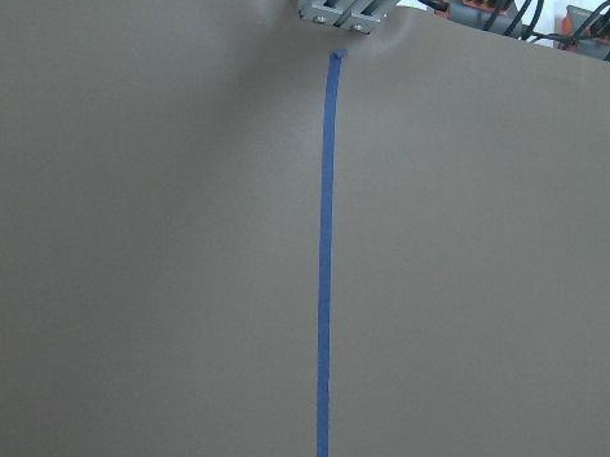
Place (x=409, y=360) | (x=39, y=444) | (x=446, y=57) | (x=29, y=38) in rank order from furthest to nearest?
(x=446, y=57) > (x=409, y=360) > (x=29, y=38) > (x=39, y=444)

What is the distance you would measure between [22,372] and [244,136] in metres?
0.227

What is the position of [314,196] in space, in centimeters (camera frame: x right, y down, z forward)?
(0.8, -2.5, 47.4)

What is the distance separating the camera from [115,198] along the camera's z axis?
417 mm

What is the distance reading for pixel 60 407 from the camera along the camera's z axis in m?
0.384

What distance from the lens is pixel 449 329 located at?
504mm

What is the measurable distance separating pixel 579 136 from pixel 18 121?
0.491 meters

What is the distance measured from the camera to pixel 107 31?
43.0 cm

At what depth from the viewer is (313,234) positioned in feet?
1.540

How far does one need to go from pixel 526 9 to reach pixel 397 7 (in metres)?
0.210

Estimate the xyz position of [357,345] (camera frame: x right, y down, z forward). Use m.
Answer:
(0.041, 0.092, 0.471)

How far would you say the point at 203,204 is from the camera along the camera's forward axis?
43.9 centimetres

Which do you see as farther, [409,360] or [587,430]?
[587,430]

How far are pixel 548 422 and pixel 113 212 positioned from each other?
41.1 cm

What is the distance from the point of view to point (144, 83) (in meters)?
0.435

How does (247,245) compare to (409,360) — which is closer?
(247,245)

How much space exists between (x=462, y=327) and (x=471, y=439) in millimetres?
94

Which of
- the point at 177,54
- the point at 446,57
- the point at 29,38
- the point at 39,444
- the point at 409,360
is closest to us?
the point at 39,444

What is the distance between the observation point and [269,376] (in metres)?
0.440

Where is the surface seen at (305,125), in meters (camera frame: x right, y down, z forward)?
(0.000, -0.081, 0.479)

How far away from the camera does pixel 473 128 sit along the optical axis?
1.775 ft

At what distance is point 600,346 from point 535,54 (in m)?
0.280

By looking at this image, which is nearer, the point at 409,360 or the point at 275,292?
the point at 275,292
